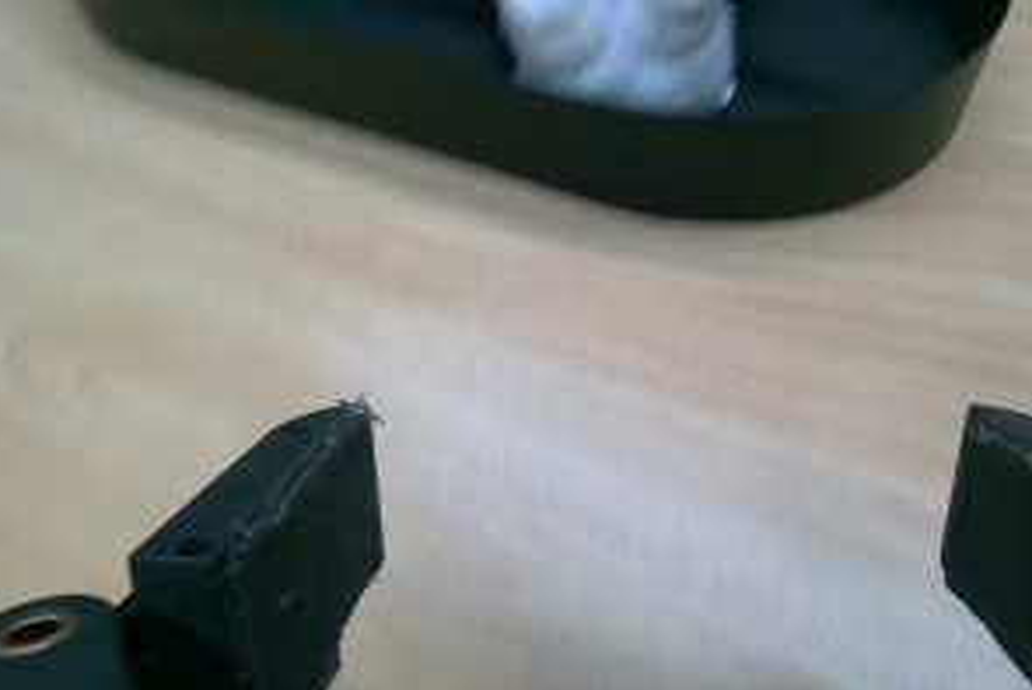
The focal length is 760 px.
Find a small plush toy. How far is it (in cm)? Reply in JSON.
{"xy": [634, 54], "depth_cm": 18.8}
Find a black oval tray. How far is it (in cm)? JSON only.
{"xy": [855, 75], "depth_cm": 21.7}
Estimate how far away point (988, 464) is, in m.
0.087
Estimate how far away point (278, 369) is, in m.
0.158
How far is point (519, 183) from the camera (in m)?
0.192
